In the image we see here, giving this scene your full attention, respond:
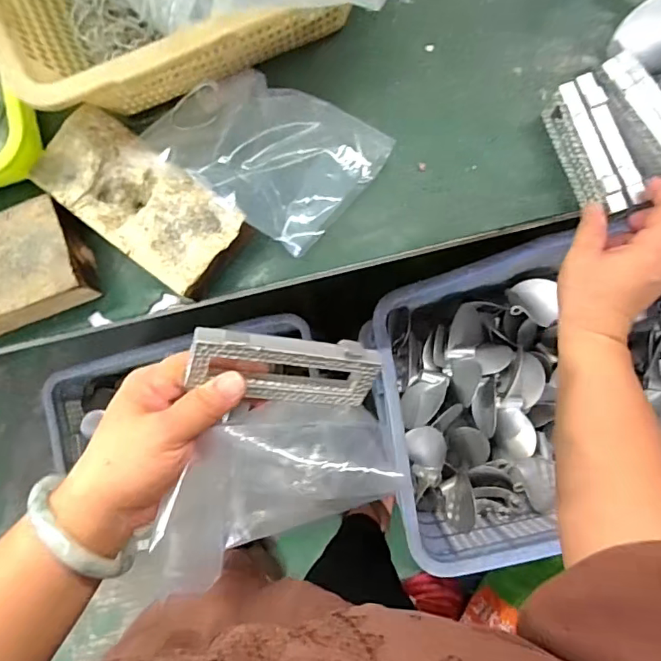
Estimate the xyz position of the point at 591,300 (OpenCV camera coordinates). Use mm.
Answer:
(186, -21, 357)

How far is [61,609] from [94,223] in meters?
0.29

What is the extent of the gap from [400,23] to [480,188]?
0.572ft

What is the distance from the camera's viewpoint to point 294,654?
203 millimetres

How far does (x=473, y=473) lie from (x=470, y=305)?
9.10 inches

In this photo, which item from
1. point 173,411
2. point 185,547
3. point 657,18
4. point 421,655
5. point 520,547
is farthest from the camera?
point 520,547

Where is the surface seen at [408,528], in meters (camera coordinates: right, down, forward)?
(0.093, 0.238, 0.603)

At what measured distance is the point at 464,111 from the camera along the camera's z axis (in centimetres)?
44.8

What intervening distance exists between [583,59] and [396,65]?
0.16 meters

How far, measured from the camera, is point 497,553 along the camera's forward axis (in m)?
0.59

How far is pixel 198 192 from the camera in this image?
41.5cm

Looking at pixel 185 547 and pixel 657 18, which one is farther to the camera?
pixel 657 18

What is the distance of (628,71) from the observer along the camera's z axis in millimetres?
389

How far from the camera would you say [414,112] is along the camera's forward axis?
0.45 m

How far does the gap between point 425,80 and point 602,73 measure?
143 mm

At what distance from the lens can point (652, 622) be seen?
0.26 m

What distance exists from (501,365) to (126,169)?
1.682ft

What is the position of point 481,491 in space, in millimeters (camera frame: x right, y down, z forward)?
(209, 223, 696)

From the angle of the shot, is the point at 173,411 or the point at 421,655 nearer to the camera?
the point at 421,655

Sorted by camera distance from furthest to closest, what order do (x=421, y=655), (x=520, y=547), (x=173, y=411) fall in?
1. (x=520, y=547)
2. (x=173, y=411)
3. (x=421, y=655)

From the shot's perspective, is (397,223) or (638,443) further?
(397,223)

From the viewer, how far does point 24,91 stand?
0.36 meters

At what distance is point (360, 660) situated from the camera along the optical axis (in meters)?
0.20
